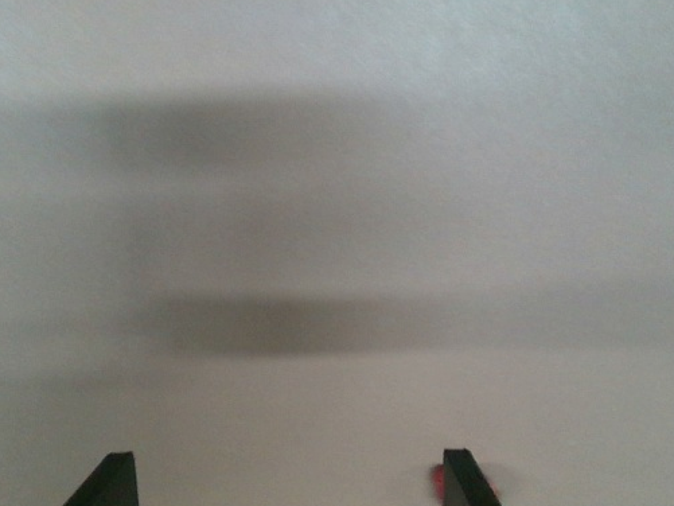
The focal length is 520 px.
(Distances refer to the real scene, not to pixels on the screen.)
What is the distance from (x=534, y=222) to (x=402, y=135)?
7.6cm

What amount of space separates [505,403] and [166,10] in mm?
254

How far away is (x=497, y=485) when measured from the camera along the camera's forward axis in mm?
301

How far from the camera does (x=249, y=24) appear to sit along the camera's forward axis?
22.2cm

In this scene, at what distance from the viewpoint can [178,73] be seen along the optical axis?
0.749 feet

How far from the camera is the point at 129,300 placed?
0.869 ft

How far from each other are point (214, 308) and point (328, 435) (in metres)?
0.098

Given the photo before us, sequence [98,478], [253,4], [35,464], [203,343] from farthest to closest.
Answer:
[35,464] → [203,343] → [253,4] → [98,478]

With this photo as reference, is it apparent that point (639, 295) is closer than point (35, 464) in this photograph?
Yes

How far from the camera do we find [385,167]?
0.241 metres

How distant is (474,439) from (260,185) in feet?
0.601

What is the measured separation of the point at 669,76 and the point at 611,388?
0.157 m

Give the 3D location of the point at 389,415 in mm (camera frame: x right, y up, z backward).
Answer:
(29, -90, -286)

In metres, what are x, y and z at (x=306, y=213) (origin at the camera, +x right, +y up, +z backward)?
(-0.015, 0.019, -0.248)

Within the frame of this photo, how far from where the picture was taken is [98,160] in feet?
0.791

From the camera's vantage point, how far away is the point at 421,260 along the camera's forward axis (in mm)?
255

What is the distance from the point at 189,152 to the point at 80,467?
20.4 cm

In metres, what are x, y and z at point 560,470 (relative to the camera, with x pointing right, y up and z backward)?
(0.128, -0.125, -0.297)

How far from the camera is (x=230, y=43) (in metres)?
0.224

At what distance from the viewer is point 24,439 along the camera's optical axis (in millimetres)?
296

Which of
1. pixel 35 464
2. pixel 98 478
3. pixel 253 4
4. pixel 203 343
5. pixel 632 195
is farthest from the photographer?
pixel 35 464

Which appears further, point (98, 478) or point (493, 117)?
point (493, 117)

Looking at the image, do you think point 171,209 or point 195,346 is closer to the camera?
point 171,209
